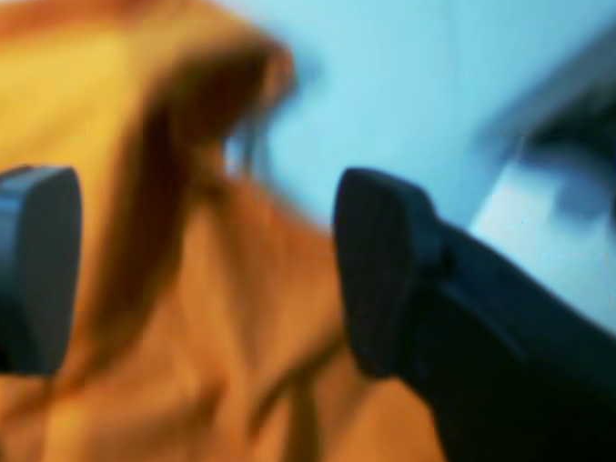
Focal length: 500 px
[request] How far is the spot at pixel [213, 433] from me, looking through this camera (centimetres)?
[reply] about 21.3 centimeters
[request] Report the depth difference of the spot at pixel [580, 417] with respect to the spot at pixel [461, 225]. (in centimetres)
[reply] about -20.2 centimeters
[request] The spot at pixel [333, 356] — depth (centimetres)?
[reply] about 23.2 centimeters
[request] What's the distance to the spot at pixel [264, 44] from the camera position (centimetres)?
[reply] about 26.3 centimeters
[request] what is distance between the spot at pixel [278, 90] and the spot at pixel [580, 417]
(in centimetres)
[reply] about 22.5 centimeters
